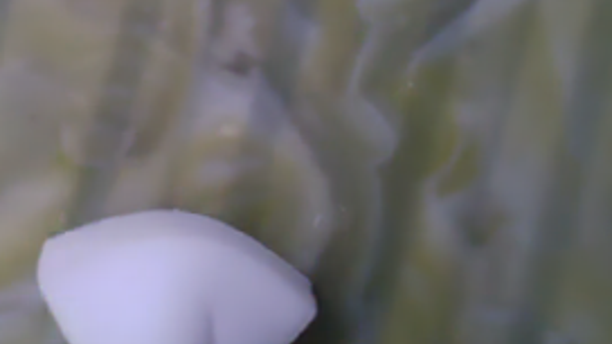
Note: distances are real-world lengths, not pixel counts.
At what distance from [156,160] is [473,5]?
0.09 meters

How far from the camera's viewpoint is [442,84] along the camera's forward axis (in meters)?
0.27

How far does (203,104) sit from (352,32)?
4.4 centimetres

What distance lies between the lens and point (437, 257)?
0.895 feet

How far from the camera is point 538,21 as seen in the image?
0.899ft

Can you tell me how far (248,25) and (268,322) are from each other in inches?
4.02

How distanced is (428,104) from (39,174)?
0.10 meters

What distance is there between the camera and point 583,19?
0.28 metres

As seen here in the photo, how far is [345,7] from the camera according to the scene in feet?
0.89

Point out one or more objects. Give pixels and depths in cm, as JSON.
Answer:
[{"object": "sponge", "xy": [174, 297], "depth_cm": 18.5}]

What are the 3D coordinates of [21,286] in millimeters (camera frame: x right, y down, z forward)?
(-75, 30, 264)

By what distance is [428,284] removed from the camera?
0.895 ft

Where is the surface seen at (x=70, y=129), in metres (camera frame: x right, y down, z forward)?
(-0.062, -0.011, 0.265)

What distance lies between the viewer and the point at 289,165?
0.885 ft

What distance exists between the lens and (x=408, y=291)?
272mm
